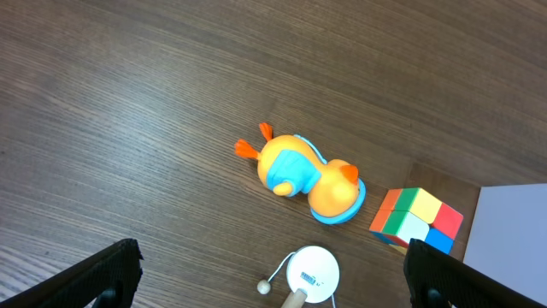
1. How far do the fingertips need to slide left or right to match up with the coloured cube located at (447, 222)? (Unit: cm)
Right by 15.3 cm.
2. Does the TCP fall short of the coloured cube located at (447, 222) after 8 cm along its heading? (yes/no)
Yes.
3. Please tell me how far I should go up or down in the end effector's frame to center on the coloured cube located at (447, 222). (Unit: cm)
Down by 8.8 cm.
